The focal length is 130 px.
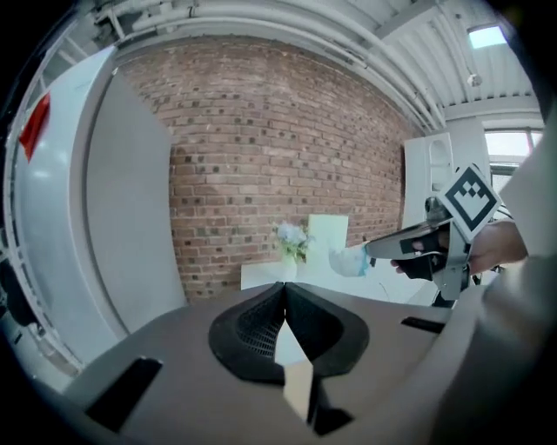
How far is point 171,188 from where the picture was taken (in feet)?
1.96

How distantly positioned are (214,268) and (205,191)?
18.44 inches

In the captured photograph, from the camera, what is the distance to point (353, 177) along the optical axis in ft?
3.10

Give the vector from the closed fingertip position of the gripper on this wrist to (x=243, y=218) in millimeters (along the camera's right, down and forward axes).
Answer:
(-222, -66, 640)

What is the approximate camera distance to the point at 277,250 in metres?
0.85

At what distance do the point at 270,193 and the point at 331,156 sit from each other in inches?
20.69

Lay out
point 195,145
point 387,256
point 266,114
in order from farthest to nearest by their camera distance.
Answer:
point 266,114, point 195,145, point 387,256

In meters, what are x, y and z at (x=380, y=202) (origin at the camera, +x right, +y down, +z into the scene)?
(0.984, -0.175, 1.101)

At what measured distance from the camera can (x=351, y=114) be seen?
0.84 meters

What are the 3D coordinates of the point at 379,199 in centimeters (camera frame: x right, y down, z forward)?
(96.4, -20.7, 108.9)

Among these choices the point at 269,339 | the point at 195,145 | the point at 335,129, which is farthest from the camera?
the point at 335,129

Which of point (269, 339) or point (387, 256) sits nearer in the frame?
point (269, 339)

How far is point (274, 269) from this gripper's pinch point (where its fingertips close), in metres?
0.69

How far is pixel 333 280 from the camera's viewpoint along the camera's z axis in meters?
0.64

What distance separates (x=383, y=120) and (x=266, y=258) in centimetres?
176.7

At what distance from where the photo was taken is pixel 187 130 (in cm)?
56.4

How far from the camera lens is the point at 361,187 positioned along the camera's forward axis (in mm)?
986

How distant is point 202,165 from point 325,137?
82.5 centimetres

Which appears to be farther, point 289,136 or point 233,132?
point 289,136

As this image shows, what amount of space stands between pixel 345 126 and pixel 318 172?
486 mm

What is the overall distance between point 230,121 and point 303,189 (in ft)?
2.00

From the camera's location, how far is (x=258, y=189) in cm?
74.7

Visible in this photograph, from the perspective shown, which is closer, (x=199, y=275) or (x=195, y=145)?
(x=195, y=145)

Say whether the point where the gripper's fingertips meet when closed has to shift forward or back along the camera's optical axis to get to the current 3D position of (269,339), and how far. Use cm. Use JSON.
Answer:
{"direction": "back", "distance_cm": 3.0}

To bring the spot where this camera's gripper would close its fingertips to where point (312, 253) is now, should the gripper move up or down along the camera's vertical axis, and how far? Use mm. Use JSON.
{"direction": "down", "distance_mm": 153}

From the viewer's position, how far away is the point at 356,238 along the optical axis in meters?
1.06

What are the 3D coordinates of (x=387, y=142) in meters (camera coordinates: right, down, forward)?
(1.124, -0.826, 1.025)
